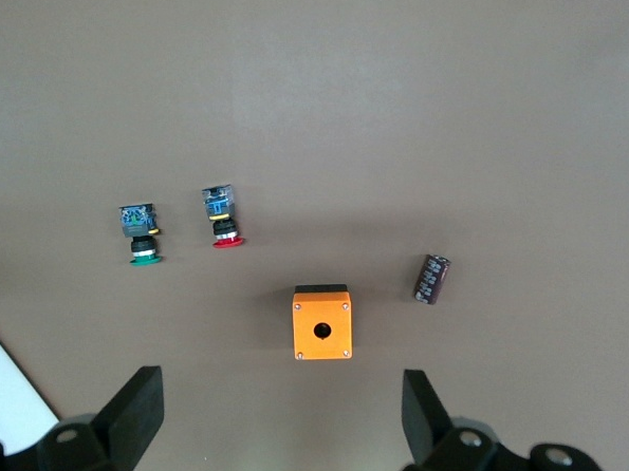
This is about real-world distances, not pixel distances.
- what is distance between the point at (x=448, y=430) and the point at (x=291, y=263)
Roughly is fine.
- 450 mm
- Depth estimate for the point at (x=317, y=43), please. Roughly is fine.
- 493 mm
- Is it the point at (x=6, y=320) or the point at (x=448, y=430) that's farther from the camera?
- The point at (x=6, y=320)
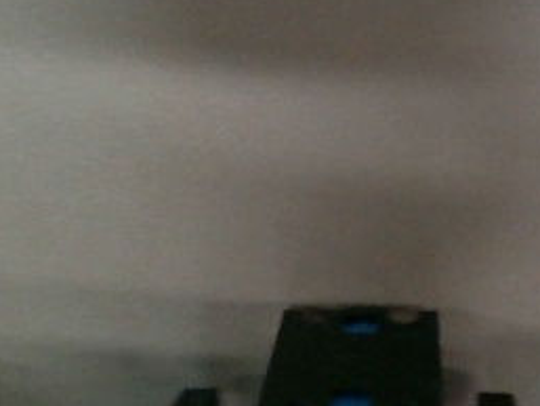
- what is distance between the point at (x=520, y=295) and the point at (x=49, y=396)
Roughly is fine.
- 96 mm
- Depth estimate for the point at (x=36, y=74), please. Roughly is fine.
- 146 mm
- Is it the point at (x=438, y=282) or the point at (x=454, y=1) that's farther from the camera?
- The point at (x=438, y=282)
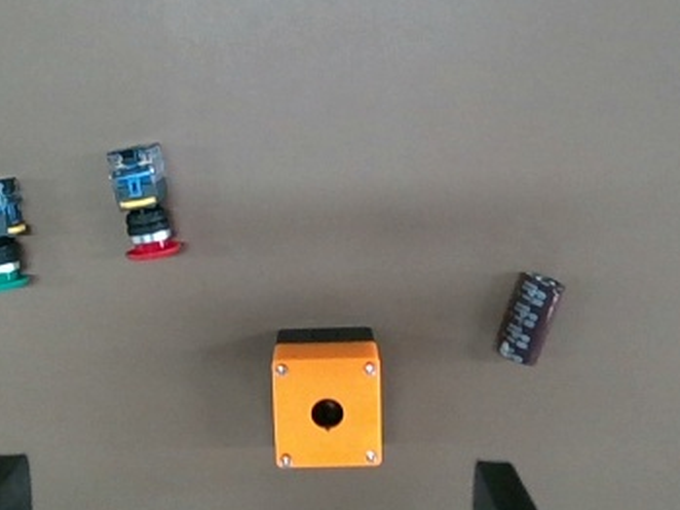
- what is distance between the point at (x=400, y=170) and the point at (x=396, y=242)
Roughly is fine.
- 53 mm
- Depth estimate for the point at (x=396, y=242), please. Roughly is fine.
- 551 mm
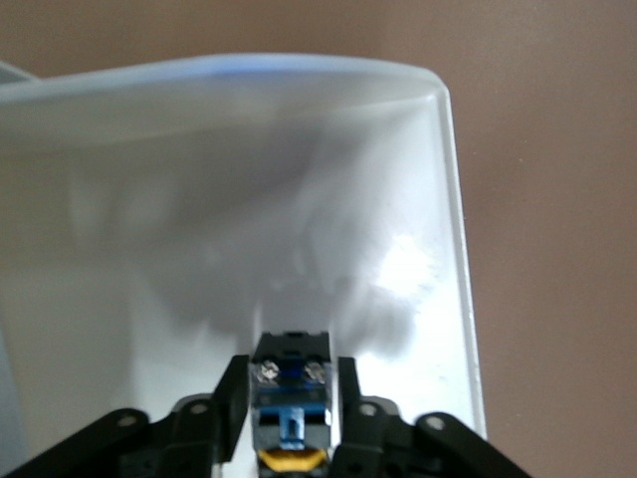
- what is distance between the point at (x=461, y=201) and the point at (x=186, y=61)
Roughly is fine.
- 197 mm
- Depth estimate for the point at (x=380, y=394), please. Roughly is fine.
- 191 mm
